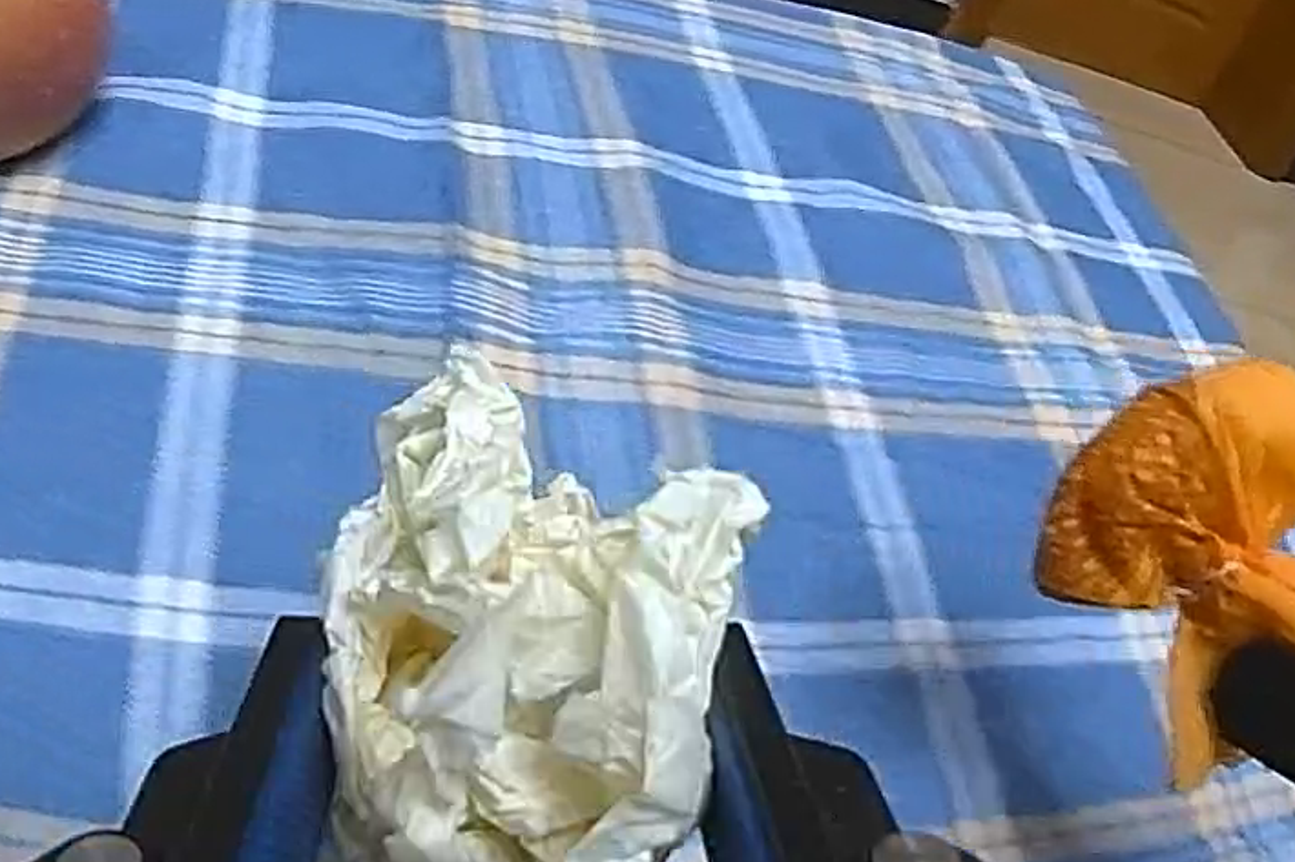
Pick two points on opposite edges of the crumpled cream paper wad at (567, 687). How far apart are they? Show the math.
True span ≈ 3.8 cm
Edge pixels: (323, 623), (708, 724)
Span in pixels = √((708 - 323)² + (724 - 623)²) = 398 px
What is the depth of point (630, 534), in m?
0.109
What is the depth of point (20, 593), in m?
0.180
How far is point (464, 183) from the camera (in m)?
0.287
